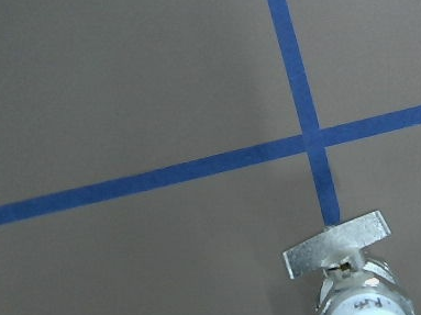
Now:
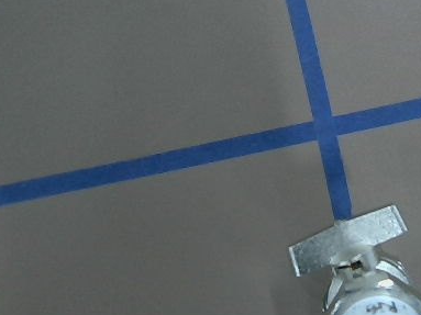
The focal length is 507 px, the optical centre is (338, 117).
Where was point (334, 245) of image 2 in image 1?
[324, 249]
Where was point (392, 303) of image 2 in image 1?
[378, 299]
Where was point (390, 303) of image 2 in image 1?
[376, 299]
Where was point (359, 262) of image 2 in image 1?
[348, 264]
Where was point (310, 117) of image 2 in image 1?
[299, 131]
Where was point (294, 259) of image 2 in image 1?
[287, 263]
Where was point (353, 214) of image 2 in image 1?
[341, 220]
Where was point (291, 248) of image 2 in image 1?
[285, 253]
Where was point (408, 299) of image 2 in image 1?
[392, 295]
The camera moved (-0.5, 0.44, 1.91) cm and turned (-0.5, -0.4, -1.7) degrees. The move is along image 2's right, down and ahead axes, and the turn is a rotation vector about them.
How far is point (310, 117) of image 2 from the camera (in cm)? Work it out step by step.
Match in image 1: (299, 131)
Lens distortion: small
With the camera's turn undone = (299, 131) rotated by (0.5, 0.4, 1.7) degrees = (302, 125)
Disparity in x = 302 - 310 = -8 px, too small to triangulate
Depth by eye ≈ 25.6 cm
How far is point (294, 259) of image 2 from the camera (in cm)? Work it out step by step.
Match in image 1: (287, 263)
Lens distortion: small
With the camera's turn undone = (287, 263) rotated by (0.5, 0.4, 1.7) degrees = (286, 257)
Disparity in x = 286 - 294 = -8 px, too small to triangulate
Depth by eye ≈ 21.0 cm
